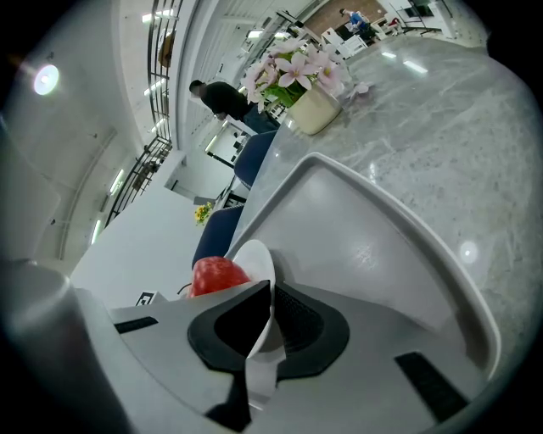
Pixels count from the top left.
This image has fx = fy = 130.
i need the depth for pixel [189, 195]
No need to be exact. 4.1 meters
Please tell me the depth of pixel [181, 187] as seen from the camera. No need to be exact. 4.0 meters
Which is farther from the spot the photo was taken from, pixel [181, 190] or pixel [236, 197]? pixel [181, 190]
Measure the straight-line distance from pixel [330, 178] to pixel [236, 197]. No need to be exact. 1.2 meters
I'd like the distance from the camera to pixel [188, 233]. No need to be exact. 2.2 meters
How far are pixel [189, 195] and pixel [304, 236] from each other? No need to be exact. 5.1 meters
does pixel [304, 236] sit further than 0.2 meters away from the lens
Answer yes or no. no
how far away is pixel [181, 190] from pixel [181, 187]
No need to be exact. 0.1 meters
